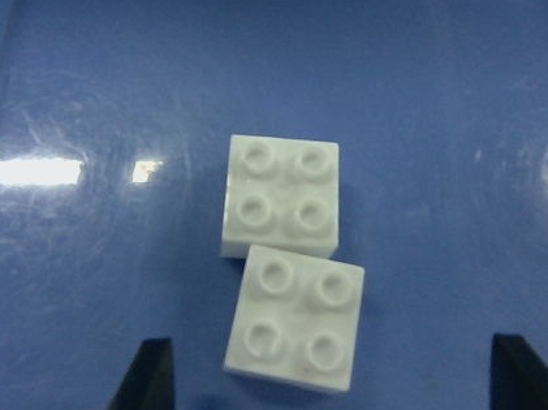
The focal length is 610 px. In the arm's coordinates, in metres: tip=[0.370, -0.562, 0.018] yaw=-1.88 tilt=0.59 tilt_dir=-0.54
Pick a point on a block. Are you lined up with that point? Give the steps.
Block: at (298, 309)
Going straight down, the gripper lands at: (329, 358)
Offset right in the image ≈ -0.009 m
Offset up in the image ≈ 0.012 m
Image right, in the arm's axes = (cos(yaw), sin(yaw)) = (cos(-1.88), sin(-1.88)) = (-0.304, -0.953)
Image up, in the arm's axes = (-sin(yaw), cos(yaw)) = (0.953, -0.304)
Move = offset right × image right + offset up × image up = -0.009 × (-0.304, -0.953) + 0.012 × (0.953, -0.304) = (0.014, 0.005) m
Goal = tip + move = (0.370, -0.562) + (0.014, 0.005) = (0.384, -0.557) m
Length of the move = √(0.014² + 0.005²) = 0.015 m
Lined up (within 0.02 m)? 0.015 < 0.02, so yes
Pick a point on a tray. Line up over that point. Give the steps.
Tray: at (109, 0)
Going straight down, the gripper lands at: (329, 358)
Offset right in the image ≈ -0.071 m
Offset up in the image ≈ 0.122 m
Image right, in the arm's axes = (cos(yaw), sin(yaw)) = (cos(-1.88), sin(-1.88)) = (-0.304, -0.953)
Image up, in the arm's axes = (-sin(yaw), cos(yaw)) = (0.953, -0.304)
Move = offset right × image right + offset up × image up = -0.071 × (-0.304, -0.953) + 0.122 × (0.953, -0.304) = (0.138, 0.031) m
Goal = tip + move = (0.370, -0.562) + (0.138, 0.031) = (0.508, -0.531) m
Length of the move = √(0.138² + 0.031²) = 0.141 m
Lined up to begin with (within 0.02 m)? 0.141 ≥ 0.02, so no
